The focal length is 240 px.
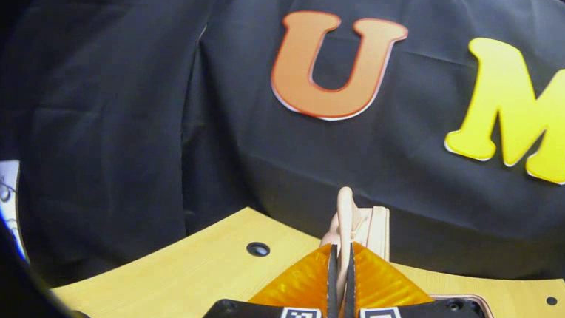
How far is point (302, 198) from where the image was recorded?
552 millimetres

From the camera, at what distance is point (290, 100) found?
0.517 meters

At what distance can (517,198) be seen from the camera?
0.299m

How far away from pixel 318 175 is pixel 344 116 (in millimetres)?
158

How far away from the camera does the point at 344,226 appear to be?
138 millimetres

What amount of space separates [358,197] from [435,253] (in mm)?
247

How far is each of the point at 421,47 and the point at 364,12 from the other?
0.532 feet

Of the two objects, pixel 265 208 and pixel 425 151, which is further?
pixel 265 208

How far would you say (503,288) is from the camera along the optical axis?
0.309 m

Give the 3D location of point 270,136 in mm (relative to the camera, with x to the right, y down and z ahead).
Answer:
(-30, -60, 557)

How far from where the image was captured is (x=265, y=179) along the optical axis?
59.1 cm

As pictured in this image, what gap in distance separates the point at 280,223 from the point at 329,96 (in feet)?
1.248

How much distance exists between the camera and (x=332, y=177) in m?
0.499

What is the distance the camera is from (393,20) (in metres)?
0.376

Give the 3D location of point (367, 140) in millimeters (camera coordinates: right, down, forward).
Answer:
(171, -43, 448)

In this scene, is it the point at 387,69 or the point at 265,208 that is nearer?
the point at 387,69

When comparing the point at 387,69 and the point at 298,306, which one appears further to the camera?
the point at 387,69

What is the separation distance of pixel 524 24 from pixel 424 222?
22.38 inches

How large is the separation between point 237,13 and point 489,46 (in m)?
0.642

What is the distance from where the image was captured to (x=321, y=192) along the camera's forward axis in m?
0.521

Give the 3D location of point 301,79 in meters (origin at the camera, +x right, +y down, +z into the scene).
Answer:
(0.036, -0.201, 0.497)

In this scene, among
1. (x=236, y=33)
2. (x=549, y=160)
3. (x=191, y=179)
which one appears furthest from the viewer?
(x=191, y=179)

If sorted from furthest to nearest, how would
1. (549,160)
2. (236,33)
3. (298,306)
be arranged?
(236,33) → (549,160) → (298,306)
